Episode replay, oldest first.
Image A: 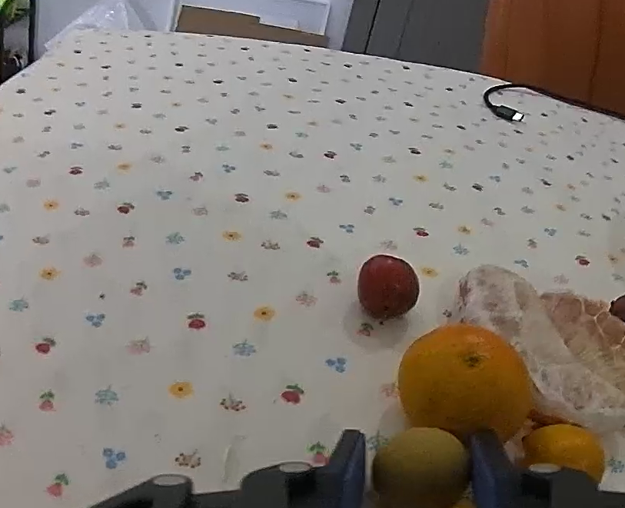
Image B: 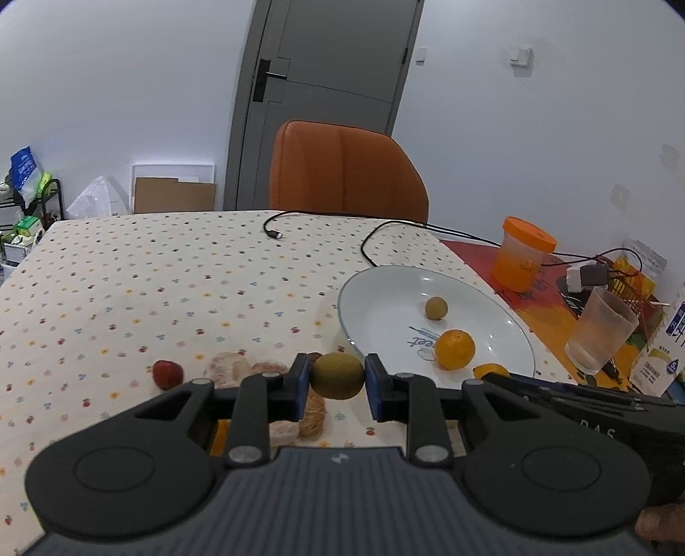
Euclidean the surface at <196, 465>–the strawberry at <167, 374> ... 0.173 m
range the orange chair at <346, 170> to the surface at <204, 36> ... 1.190 m
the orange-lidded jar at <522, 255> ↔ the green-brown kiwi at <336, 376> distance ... 0.444 m
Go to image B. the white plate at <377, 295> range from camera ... 0.334 m
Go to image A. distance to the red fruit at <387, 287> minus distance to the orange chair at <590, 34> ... -0.435 m
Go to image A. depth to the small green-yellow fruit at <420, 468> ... 0.131 m
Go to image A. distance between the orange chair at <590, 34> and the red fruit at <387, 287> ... 0.622 m
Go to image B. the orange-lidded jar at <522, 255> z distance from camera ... 0.450 m
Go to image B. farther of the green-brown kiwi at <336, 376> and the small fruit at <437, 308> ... The small fruit
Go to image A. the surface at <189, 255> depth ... 0.233 m
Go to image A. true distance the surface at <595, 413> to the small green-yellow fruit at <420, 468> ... 0.082 m
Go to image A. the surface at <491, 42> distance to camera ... 0.549 m
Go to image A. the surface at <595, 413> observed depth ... 0.173 m
